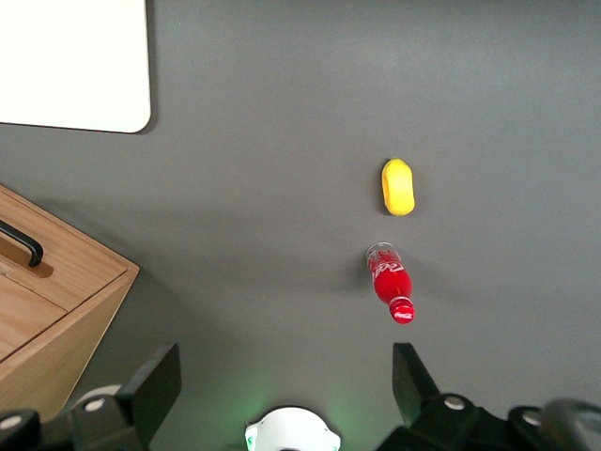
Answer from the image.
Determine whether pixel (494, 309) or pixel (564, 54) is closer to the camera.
pixel (564, 54)

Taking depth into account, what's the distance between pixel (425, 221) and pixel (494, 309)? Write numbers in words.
eight inches

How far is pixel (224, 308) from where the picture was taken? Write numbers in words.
twenty-five inches

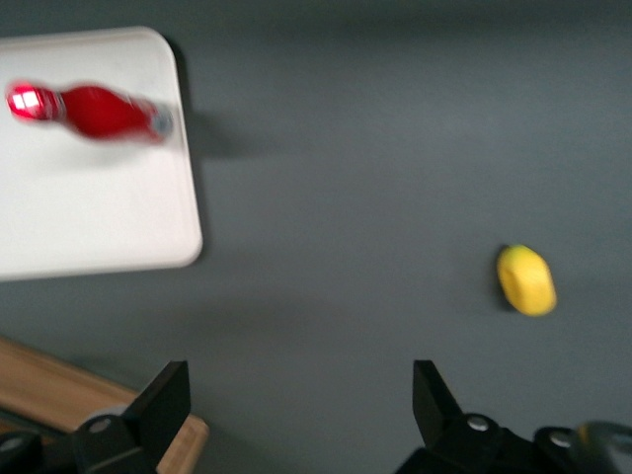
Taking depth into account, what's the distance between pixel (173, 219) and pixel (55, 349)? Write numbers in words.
ten inches

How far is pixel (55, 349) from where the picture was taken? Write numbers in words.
nineteen inches

